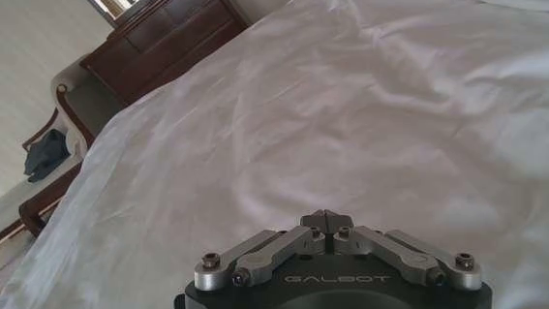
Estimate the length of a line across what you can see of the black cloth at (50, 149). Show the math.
True span ≈ 42.0 cm
Opposite edges: (24, 173), (65, 137)
Apparent span = √((65 - 24)² + (173 - 137)²) = 55 px
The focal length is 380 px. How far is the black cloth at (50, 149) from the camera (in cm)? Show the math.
Distance = focal length · true span / apparent span = 380 · 42.0 / 55 = 290.2 cm
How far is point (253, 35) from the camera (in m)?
1.257
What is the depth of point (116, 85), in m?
2.825
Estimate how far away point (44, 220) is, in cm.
159.1
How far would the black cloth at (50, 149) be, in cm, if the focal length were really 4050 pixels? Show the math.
Distance = focal length · true span / apparent span = 4050 · 42.0 / 55 = 3092.7 cm
